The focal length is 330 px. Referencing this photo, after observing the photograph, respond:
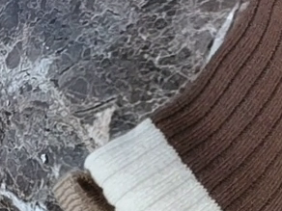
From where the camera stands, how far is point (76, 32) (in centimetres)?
14.3

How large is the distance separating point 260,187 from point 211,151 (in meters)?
0.017

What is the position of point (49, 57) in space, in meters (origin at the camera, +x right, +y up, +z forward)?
(-0.044, 0.023, 0.152)

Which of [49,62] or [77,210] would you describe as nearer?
[77,210]

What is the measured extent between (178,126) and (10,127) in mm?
103

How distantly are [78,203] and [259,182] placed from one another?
5.6 cm

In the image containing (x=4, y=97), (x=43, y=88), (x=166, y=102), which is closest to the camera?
(x=166, y=102)

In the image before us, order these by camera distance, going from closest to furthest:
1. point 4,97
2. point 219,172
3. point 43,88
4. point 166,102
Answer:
point 219,172 < point 166,102 < point 43,88 < point 4,97

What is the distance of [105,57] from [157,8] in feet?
0.093

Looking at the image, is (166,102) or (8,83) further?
(8,83)

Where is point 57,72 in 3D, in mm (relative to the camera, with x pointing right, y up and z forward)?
(-37, 15, 145)

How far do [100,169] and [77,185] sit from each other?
0.014 m

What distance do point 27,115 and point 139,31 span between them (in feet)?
0.236

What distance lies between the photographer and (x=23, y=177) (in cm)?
14.7

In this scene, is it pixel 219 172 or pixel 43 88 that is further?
pixel 43 88

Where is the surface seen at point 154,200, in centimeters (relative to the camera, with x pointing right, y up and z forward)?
(0.4, -2.6, 8.7)

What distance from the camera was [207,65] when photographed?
96 millimetres

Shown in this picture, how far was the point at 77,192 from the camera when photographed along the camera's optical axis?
102mm

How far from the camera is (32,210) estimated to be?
138 mm

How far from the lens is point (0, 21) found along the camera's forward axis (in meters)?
0.197

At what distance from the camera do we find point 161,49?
0.365 feet

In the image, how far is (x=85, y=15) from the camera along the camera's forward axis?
141mm

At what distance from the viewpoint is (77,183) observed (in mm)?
104
